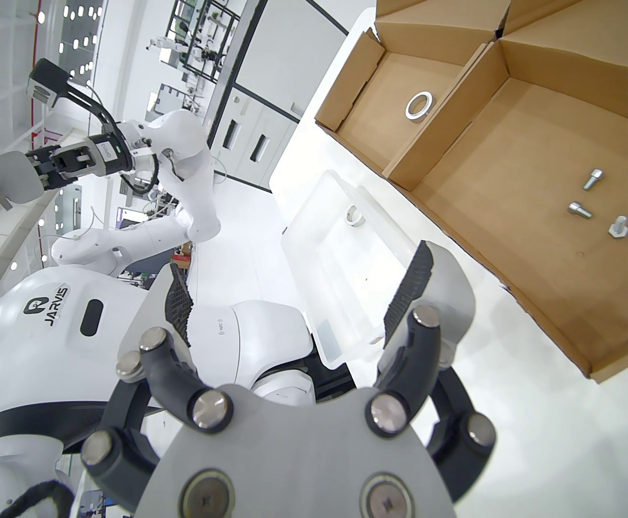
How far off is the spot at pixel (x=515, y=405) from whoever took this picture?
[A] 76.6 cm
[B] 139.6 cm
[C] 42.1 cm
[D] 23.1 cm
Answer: D
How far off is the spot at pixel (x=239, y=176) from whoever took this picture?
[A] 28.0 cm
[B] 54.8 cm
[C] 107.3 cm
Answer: C
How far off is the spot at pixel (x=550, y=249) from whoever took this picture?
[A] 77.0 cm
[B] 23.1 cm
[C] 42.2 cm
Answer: B
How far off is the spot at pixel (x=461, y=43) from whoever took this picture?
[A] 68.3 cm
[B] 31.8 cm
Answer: B
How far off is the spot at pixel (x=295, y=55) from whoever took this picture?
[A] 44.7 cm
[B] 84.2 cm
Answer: B
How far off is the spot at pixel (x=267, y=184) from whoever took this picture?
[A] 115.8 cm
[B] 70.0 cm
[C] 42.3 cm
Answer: A
